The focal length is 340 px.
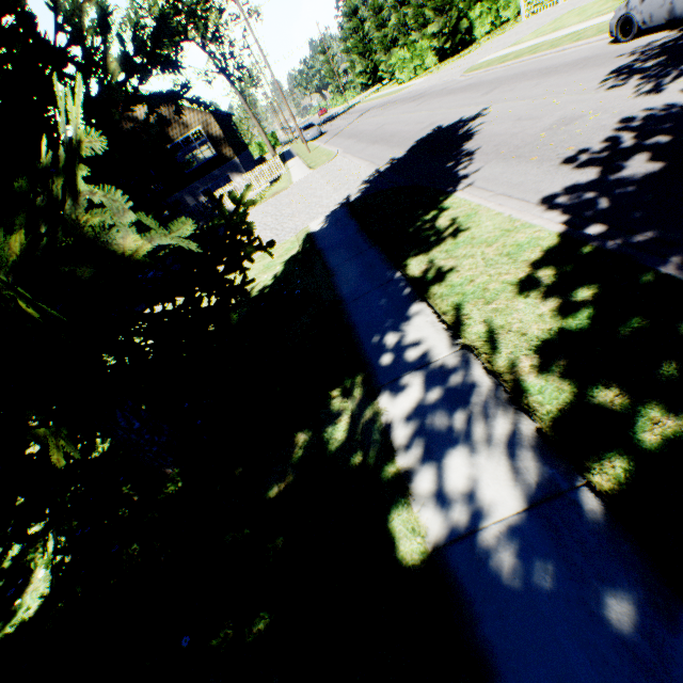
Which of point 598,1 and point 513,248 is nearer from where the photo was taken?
point 513,248

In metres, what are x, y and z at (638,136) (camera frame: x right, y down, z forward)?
(5.02, -3.47, 5.77)

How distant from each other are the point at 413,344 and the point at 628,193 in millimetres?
3746

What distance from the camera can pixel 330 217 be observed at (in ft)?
34.1

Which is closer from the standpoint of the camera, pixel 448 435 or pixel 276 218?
pixel 448 435

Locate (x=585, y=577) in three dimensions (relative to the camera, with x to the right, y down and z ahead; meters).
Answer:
(1.42, 1.38, 1.99)

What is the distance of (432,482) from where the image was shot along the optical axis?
2.82 m

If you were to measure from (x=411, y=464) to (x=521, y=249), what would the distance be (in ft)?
11.3

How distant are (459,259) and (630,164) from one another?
119 inches

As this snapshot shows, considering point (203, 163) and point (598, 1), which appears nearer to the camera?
point (598, 1)

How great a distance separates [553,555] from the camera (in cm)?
213

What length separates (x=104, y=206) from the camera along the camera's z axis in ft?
10.8

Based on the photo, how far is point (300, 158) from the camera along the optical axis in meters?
28.3

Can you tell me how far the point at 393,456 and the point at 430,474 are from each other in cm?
40

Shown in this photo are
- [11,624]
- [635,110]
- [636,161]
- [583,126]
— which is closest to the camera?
[11,624]

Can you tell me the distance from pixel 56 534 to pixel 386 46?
5927cm

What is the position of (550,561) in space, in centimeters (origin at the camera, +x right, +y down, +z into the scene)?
(129, 136, 211)

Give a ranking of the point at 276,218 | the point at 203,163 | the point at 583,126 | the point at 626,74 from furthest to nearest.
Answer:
the point at 203,163 > the point at 276,218 > the point at 626,74 > the point at 583,126

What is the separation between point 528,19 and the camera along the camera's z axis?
29859 mm

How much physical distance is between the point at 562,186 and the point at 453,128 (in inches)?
321

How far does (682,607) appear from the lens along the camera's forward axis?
1744mm

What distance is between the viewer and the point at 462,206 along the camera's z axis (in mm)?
6613

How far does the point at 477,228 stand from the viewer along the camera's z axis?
5.68 meters
